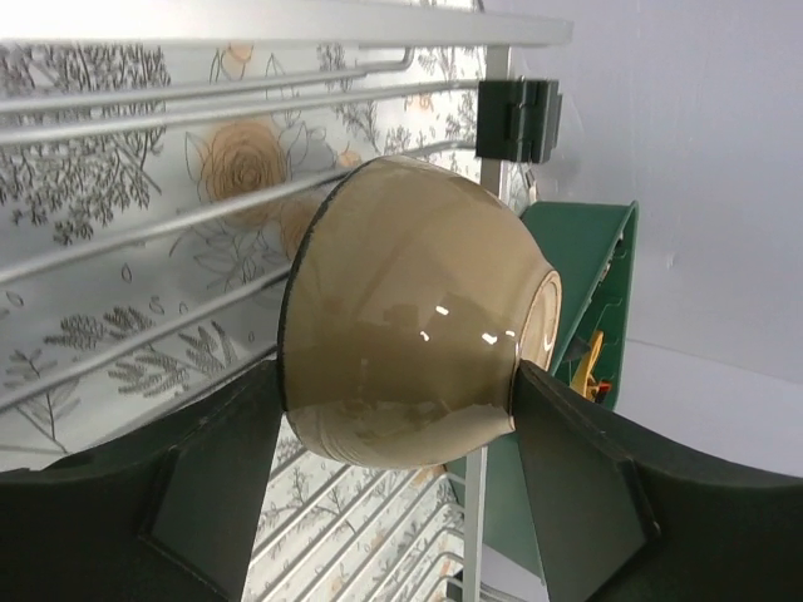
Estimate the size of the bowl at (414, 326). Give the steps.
Real span ≈ 9.4 cm
Edges: (382, 467), (455, 175)
Span in the image = √((455 − 382)² + (467 − 175)²) = 301 px
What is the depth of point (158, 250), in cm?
16.0
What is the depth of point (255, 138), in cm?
18.1
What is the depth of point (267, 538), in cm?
24.1
